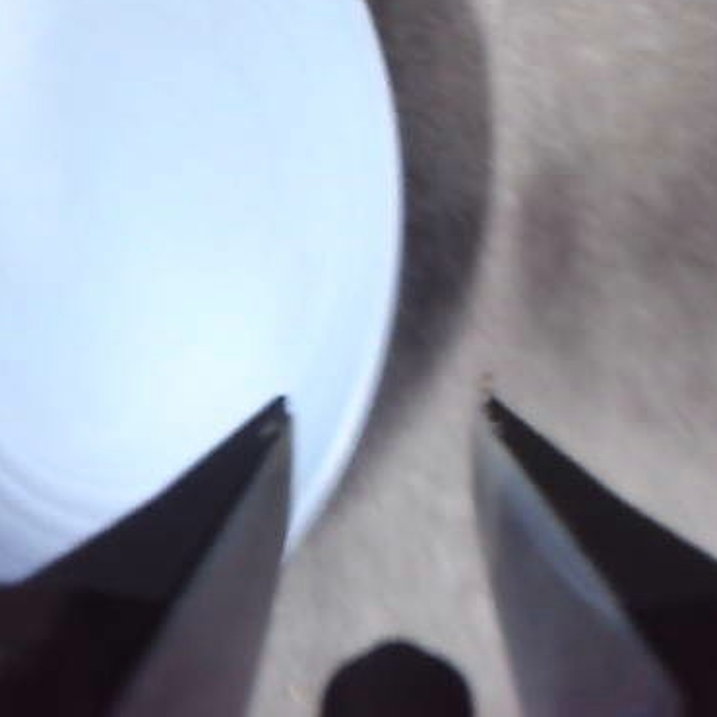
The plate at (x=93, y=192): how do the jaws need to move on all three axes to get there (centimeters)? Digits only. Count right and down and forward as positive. -7.6, -0.4, +11.2
